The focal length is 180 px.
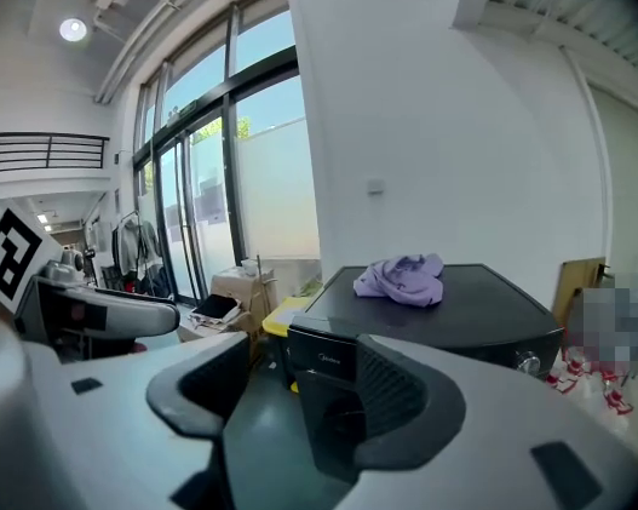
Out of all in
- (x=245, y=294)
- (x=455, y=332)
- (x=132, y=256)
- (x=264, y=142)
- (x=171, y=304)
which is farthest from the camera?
(x=132, y=256)

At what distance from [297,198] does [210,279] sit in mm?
1512

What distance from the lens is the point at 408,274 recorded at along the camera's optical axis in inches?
17.72

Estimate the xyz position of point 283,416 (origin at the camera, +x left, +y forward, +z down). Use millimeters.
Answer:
(177, 824, 907)

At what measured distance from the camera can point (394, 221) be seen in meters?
1.005

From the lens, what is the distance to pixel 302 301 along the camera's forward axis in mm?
1152

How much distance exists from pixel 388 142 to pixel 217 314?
152.4 cm

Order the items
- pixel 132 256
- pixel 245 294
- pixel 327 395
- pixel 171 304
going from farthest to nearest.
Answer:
pixel 132 256 > pixel 245 294 > pixel 327 395 > pixel 171 304

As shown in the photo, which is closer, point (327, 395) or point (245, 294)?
point (327, 395)

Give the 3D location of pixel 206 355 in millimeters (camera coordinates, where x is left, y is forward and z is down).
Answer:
(45, 61, 41)

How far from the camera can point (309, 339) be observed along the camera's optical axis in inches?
14.20

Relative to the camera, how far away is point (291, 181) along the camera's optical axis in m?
1.439

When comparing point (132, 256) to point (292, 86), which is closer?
point (292, 86)

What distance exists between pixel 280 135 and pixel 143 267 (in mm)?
2553

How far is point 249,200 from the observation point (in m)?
1.617

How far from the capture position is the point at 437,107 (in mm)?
778

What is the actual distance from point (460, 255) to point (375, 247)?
0.496m

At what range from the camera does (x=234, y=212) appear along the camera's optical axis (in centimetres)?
165.6

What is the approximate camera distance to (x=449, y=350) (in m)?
0.253

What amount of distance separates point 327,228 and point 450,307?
84.4cm

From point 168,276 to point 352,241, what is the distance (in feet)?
9.044

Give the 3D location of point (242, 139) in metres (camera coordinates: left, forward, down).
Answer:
(0.746, 1.532, -1.153)

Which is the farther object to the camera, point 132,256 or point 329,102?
point 132,256
